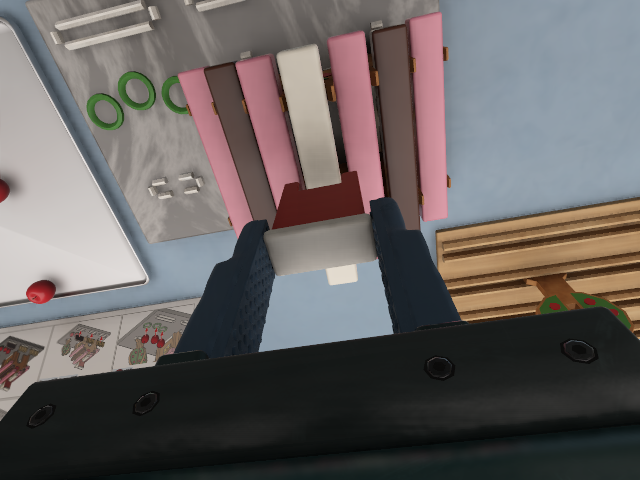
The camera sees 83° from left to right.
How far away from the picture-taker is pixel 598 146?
1.174 ft

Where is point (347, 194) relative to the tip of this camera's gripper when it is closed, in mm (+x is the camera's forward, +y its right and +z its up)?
(5, 11, 16)

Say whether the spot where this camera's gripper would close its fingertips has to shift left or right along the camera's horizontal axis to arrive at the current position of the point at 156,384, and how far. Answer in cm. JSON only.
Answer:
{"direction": "left", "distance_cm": 3.1}

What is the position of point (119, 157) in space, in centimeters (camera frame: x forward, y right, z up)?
(35.5, -19.8, 8.2)

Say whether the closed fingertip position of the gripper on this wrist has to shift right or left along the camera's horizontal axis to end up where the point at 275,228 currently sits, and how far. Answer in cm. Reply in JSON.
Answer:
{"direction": "left", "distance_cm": 1.9}

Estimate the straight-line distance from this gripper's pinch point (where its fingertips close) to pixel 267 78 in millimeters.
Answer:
97

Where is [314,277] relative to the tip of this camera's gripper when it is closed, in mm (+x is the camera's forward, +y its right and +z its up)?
(294, -8, -51)

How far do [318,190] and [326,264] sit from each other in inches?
1.69

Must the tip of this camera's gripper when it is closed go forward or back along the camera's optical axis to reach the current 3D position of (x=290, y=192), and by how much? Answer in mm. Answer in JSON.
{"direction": "forward", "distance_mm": 21}

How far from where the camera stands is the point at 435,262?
43.2cm

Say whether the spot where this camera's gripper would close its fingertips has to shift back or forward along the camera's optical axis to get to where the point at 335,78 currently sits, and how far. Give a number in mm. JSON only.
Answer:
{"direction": "forward", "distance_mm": 40}

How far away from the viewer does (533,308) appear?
0.442 m

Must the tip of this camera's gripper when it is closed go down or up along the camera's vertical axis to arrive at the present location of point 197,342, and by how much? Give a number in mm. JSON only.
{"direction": "down", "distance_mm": 31}

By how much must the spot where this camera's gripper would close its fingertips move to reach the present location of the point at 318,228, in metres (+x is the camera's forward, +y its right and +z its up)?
(-0.019, -0.001, 0.000)

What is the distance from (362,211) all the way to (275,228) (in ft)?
0.116

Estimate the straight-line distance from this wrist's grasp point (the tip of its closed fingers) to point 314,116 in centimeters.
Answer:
6.6

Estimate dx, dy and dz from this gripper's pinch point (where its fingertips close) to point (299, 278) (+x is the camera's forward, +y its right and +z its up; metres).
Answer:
(0.295, -0.026, -0.052)

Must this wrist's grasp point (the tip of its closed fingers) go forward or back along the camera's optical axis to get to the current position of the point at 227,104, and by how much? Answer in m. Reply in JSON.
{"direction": "forward", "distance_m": 0.068}

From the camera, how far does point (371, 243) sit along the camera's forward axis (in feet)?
0.447

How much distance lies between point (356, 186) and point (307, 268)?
47 mm
